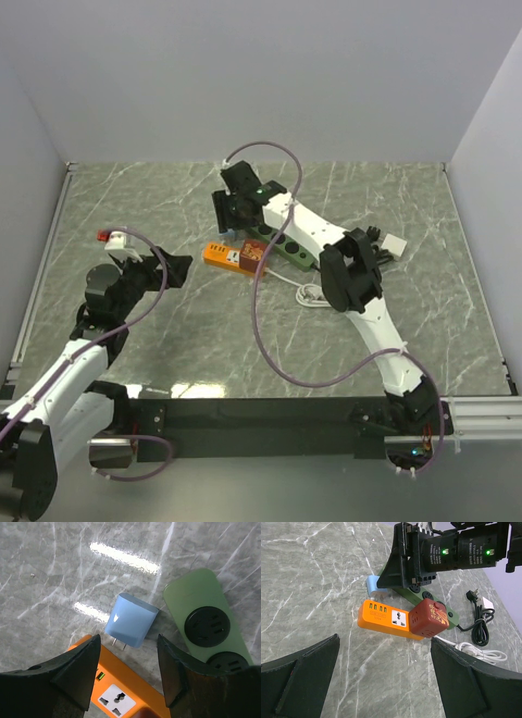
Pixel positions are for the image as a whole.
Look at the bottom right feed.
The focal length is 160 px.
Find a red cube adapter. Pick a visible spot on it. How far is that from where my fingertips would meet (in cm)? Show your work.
Where the fingertips would meet: at (384, 640), depth ≈ 14.9 cm
Red cube adapter: at (429, 618), depth ≈ 29.0 cm
Ahead = object depth − fingertip depth = 29.0 − 14.9 = 14.1 cm
Right of the fingertips ≈ 7.5 cm
Down from the fingertips ≈ -2.3 cm
Total distance = √(ahead² + right² + down²) = √(14.1² + 7.5² + (-2.3)²) = 16.1 cm
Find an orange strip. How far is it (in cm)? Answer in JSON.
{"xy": [383, 618], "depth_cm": 31.6}
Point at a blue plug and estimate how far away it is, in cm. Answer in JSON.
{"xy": [374, 587], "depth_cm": 34.8}
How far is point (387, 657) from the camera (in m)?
0.317
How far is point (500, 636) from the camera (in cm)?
57.6
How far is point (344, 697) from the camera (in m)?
0.250
